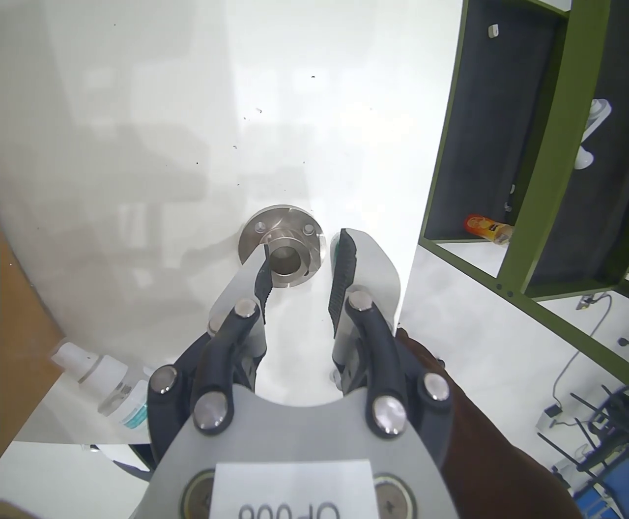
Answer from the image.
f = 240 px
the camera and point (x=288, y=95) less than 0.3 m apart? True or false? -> True
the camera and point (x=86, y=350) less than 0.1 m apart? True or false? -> False
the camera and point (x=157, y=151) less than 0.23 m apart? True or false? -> True
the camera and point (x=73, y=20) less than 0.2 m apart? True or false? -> True
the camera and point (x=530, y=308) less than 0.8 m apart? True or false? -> True
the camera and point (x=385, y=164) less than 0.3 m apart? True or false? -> True
